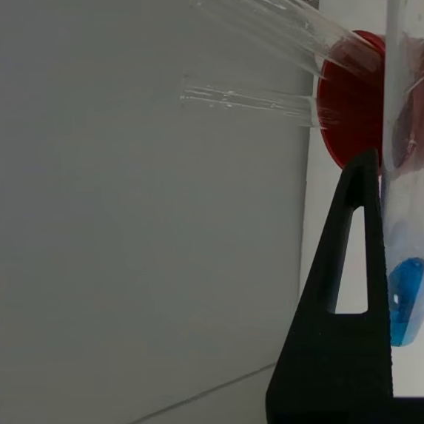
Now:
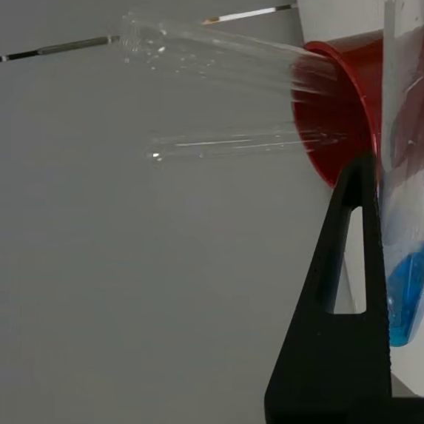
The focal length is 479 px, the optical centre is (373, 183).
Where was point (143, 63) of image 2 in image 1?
[166, 13]
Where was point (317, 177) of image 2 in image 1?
[299, 165]
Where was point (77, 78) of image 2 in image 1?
[98, 10]
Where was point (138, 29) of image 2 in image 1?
out of view
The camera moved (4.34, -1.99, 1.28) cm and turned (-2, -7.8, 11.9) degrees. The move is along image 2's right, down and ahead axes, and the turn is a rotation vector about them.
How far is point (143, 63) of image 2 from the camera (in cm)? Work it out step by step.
Match in image 1: (166, 13)
Lens distortion: small
Without the rotation = (166, 13) rotated by (2, 7.8, -11.9) degrees = (207, 42)
Shift in x = 207 − 143 = 64 px
Pixels from centre = 207 − 373 = -166 px
Depth = (focal length × move right − pixels from centre × move ahead) ÷ shift = (479 × 4.34 − (-166) × 1.28) ÷ 64 = (2078.86 − (-212.48)) ÷ 64 = 2291.34 ÷ 64 = 35.8 cm
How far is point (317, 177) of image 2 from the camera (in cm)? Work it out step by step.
Match in image 1: (299, 165)
Lens distortion: small
Without the rotation = (299, 165) rotated by (2, 7.8, -11.9) degrees = (360, 157)
Shift in x = 360 − 317 = 43 px
Pixels from centre = 360 − 373 = -13 px
Depth = (focal length × move right − pixels from centre × move ahead) ÷ shift = (479 × 4.34 − (-13) × 1.28) ÷ 43 = (2078.86 − (-16.64)) ÷ 43 = 2095.5 ÷ 43 = 48.7 cm
